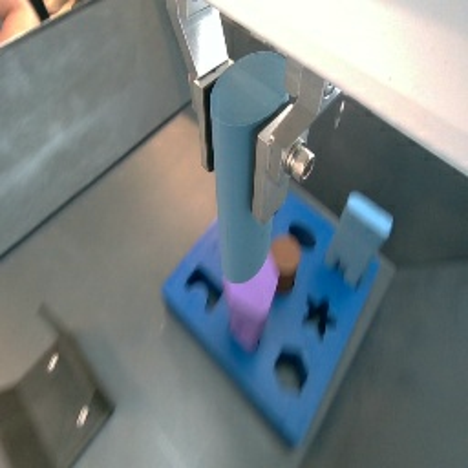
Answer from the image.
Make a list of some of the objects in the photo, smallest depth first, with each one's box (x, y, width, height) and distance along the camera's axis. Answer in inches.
1. purple block: [223, 254, 55, 97]; 11.1 in
2. light blue block: [325, 192, 68, 93]; 13.2 in
3. metal bracket: [0, 305, 113, 163]; 14.5 in
4. brown cylinder: [271, 236, 29, 56]; 14.5 in
5. blue shape sorter board: [163, 194, 215, 252]; 15.4 in

